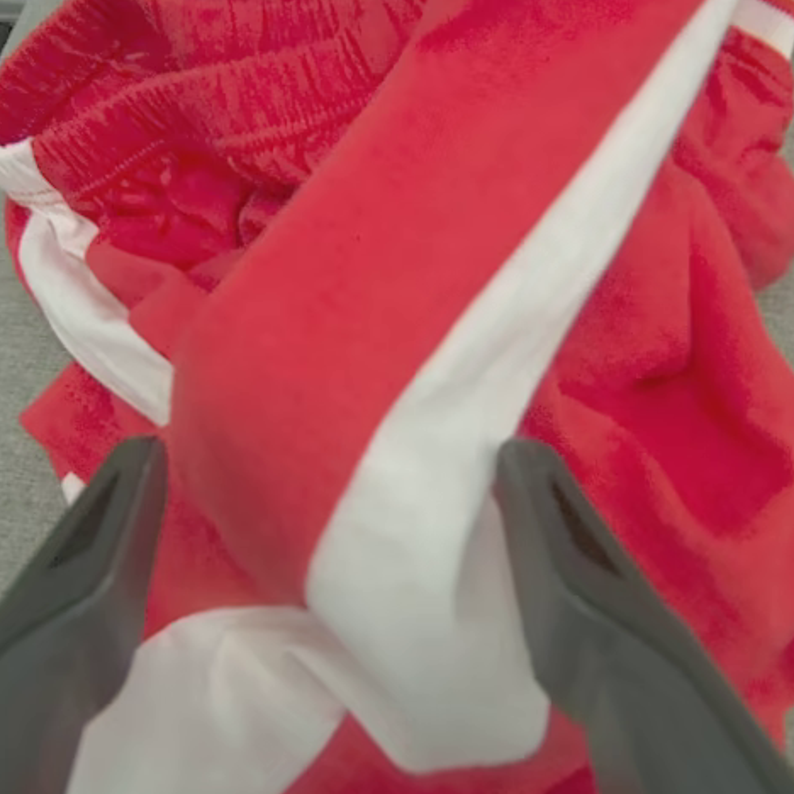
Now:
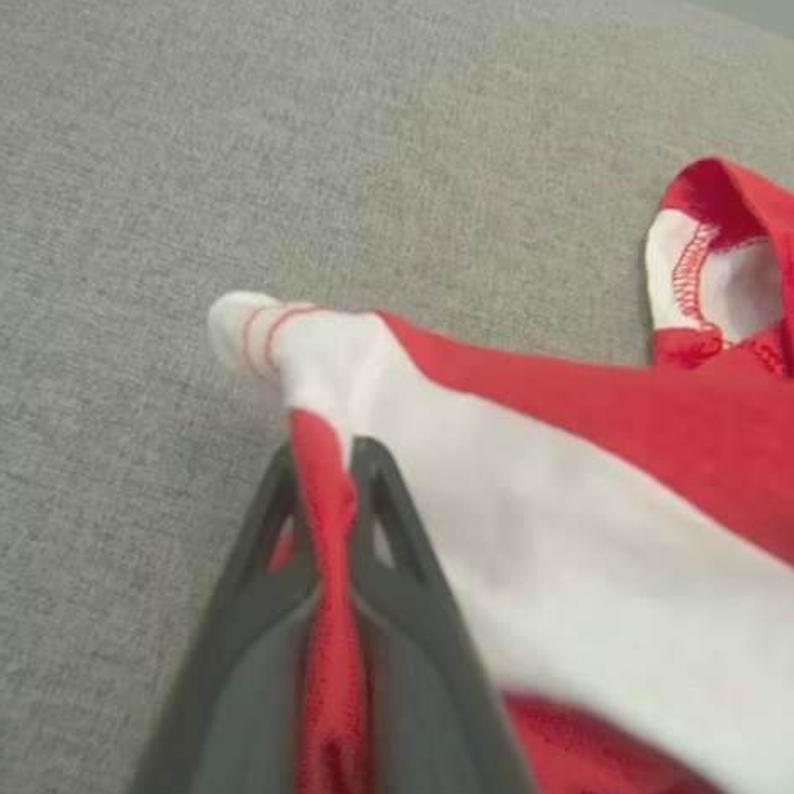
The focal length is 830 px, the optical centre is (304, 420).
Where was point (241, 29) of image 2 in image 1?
out of view
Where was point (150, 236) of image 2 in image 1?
out of view
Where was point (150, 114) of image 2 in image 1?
out of view
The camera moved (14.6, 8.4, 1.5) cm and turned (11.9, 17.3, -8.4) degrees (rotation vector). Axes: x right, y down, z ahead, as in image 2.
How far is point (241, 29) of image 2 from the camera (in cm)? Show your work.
In image 1: out of view, so can't triangulate
Depth ≈ 22.1 cm
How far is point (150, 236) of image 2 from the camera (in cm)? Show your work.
In image 1: out of view, so can't triangulate
Depth ≈ 17.4 cm
